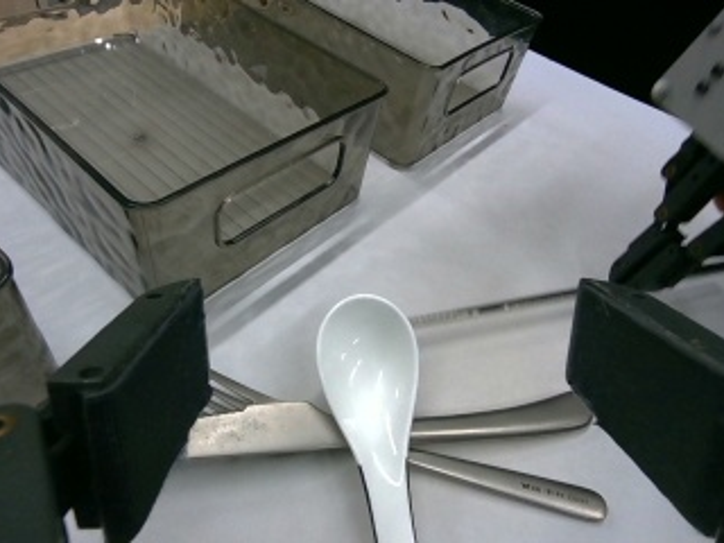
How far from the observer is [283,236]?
10.52 inches

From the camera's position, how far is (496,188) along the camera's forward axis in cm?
34.9

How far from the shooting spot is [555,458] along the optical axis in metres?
0.22

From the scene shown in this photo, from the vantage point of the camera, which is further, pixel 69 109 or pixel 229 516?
pixel 69 109

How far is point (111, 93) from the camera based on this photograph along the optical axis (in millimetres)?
341

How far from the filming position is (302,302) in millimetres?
256

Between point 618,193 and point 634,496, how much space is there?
0.757 ft

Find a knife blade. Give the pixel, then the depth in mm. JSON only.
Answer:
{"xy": [268, 428], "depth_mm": 193}

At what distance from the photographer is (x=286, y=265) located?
10.61 inches

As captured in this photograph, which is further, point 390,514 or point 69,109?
point 69,109

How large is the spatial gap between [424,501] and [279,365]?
0.283 feet

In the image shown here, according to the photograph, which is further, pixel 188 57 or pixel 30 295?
pixel 188 57

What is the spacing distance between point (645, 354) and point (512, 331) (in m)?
0.20

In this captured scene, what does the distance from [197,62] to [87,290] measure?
205mm

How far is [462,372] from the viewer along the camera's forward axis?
245 millimetres

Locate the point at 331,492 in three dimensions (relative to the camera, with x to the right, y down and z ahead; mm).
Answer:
(-12, 89, 197)

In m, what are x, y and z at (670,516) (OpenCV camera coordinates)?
(0.134, 0.107, 0.215)

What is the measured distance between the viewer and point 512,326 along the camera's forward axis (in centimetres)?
27.0
